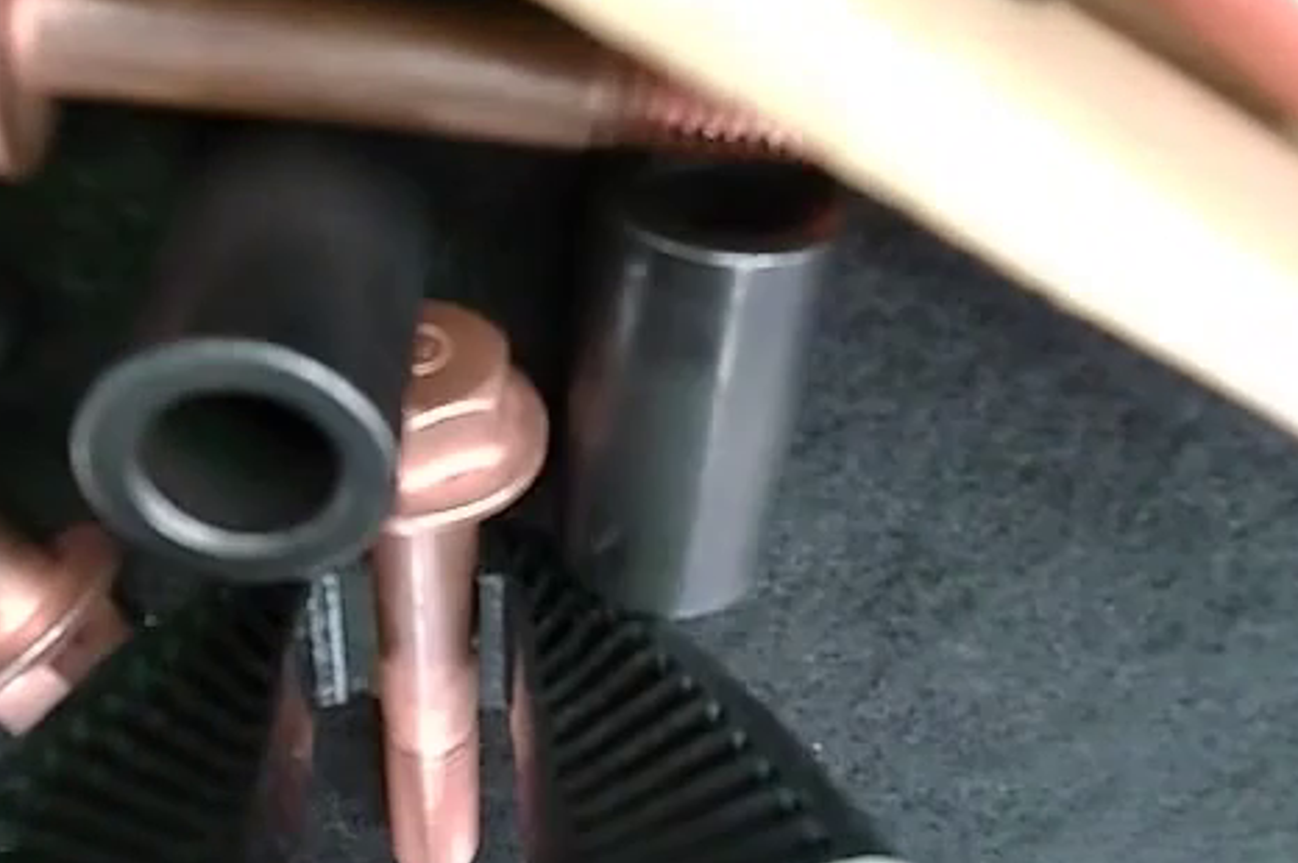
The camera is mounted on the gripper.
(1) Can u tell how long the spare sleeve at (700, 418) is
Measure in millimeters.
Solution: 38 millimeters
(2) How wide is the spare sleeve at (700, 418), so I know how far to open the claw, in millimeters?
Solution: 18 millimeters
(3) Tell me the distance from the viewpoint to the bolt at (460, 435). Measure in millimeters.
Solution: 100 millimeters
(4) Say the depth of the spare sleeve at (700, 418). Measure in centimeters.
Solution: 9.9 centimeters
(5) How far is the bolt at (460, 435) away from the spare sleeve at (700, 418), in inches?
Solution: 0.8 inches
